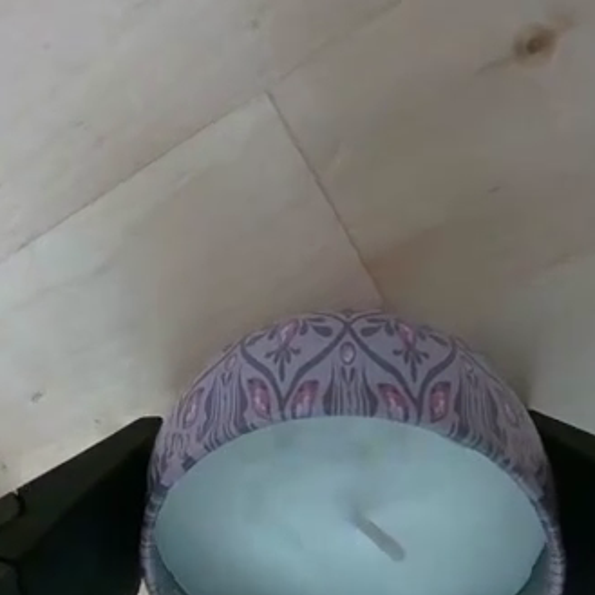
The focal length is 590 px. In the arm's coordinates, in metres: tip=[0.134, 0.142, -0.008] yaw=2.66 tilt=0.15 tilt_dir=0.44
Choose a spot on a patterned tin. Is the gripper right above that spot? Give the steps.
Patterned tin: pixel (348, 498)
Spot straight below the gripper: (330, 433)
Error right in the image ≈ 0.003 m
Error up in the image ≈ 0.005 m (measured parallel to the ground, though from here the point appears below the landing spot)
Image right, in the arm's axes = (cos(yaw), sin(yaw)) = (cos(2.66), sin(2.66)) = (-0.886, 0.463)
Image up, in the arm's axes = (-sin(yaw), cos(yaw)) = (-0.463, -0.886)
Move = error right · image right + error up · image up = 0.003 · (-0.886, 0.463) + 0.005 · (-0.463, -0.886) = (-0.005, -0.003) m
New position = tip + move = (0.134, 0.142) + (-0.005, -0.003) = (0.129, 0.139) m
Length of the move = √((-0.005)² + (-0.003)²) = 0.006 m
Lined up (within 0.02 m)? 0.006 < 0.02, so yes
